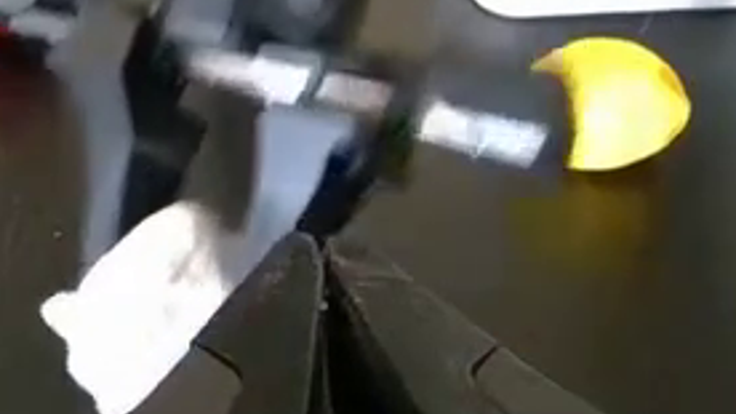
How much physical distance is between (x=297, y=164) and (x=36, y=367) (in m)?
0.12

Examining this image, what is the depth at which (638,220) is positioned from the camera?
0.34 metres

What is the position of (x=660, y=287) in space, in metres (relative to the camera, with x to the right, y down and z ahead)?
(0.100, 0.027, 0.319)

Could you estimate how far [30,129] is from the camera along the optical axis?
372mm

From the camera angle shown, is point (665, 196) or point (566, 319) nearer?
point (566, 319)

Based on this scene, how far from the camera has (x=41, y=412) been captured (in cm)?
26.1

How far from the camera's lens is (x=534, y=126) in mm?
204

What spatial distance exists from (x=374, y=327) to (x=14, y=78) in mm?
372

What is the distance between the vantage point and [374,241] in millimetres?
329

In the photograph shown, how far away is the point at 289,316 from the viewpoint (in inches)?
3.19

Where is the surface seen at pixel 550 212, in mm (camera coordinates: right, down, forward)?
(69, 1, 346)

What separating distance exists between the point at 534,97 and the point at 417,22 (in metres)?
0.27

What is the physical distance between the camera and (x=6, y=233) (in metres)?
0.32

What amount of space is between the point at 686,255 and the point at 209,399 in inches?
11.61

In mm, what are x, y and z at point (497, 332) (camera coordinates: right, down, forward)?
(41, 41, 298)

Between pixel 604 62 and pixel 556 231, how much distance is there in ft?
0.24

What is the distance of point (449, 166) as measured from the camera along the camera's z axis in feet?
1.20

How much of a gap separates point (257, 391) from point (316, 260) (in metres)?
0.03

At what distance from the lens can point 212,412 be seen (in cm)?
6.3
